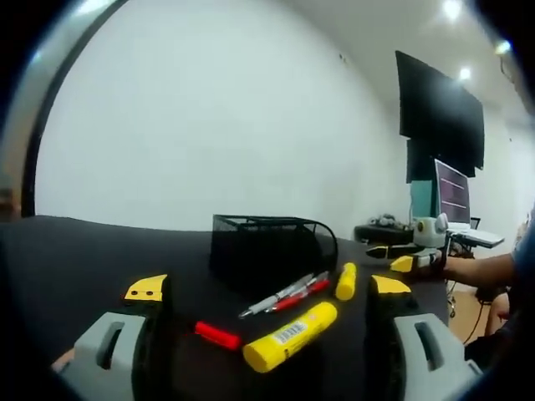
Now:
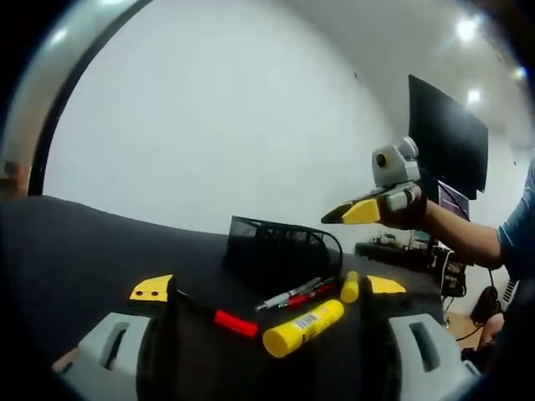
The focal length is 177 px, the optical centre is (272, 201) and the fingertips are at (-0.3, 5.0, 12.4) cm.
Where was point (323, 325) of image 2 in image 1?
[311, 334]
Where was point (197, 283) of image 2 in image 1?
[180, 291]
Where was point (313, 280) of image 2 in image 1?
[304, 278]
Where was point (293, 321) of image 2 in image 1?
[275, 333]
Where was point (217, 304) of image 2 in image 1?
[198, 314]
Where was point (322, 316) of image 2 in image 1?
[309, 324]
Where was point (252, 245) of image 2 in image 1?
[237, 243]
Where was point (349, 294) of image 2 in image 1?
[345, 291]
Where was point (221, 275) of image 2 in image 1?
[204, 279]
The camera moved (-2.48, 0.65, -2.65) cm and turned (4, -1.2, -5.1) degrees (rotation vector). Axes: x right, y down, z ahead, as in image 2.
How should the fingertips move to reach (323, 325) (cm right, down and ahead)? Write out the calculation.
Same point in image 1: (311, 334)
Lens distortion: too large to triangulate
Estimated depth ~ 13.8 cm
Right of the camera ~ 5.0 cm
Down from the camera ~ 12.2 cm
From the fingertips = (right, down, depth) - fingertips = (5.0, 12.2, 13.8) - (-0.3, 5.0, 12.4) = (5.3, 7.2, 1.4) cm
Between the fingers? no
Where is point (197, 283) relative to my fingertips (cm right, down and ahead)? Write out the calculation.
Same point in image 1: (180, 291)
Lens distortion: too large to triangulate
Estimated depth ~ 21.0 cm
Right of the camera ~ -10.2 cm
Down from the camera ~ 11.3 cm
From the fingertips = (right, down, depth) - fingertips = (-10.2, 11.3, 21.0) - (-0.3, 5.0, 12.4) = (-9.9, 6.3, 8.6) cm
Between the fingers? no
